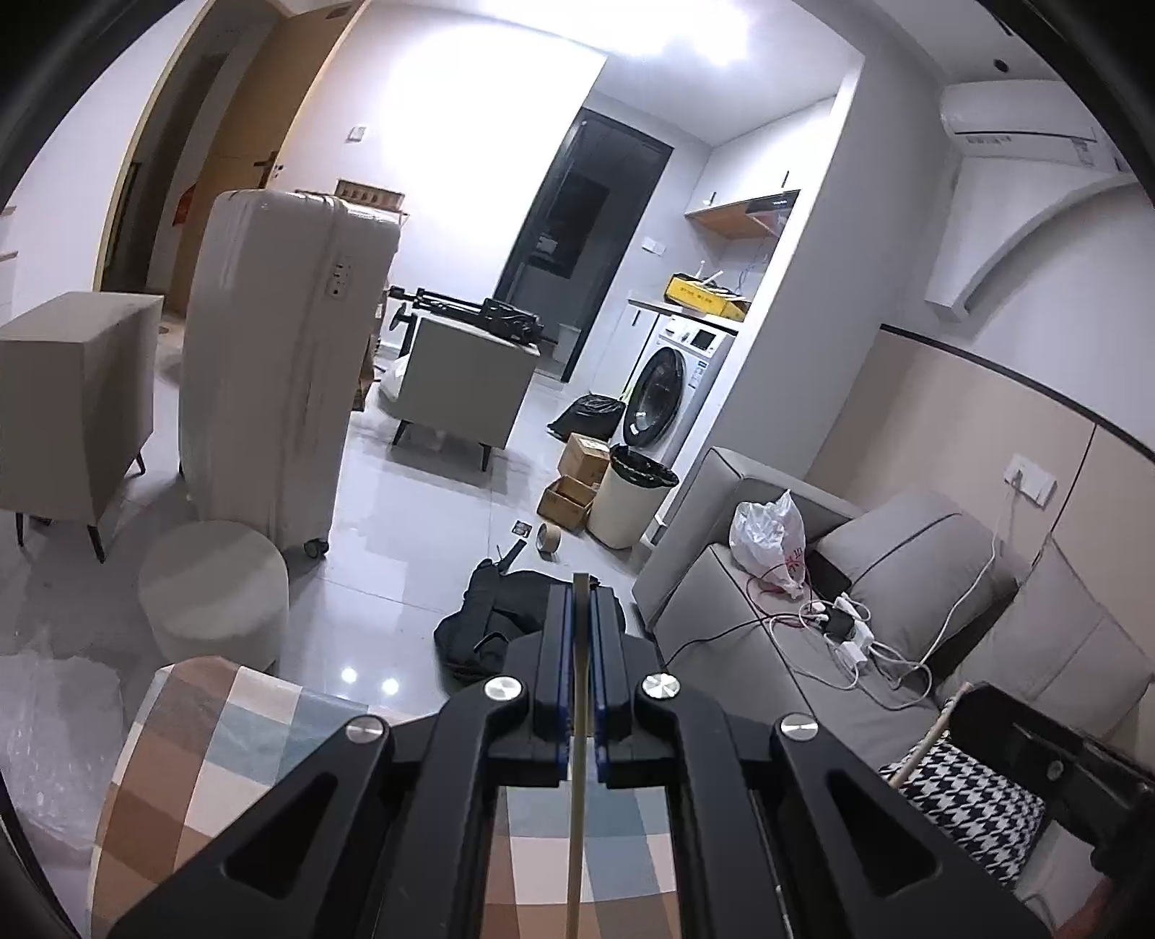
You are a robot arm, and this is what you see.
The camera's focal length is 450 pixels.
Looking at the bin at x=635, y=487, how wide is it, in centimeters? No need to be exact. 20 centimeters
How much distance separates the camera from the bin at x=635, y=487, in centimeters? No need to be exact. 140 centimeters
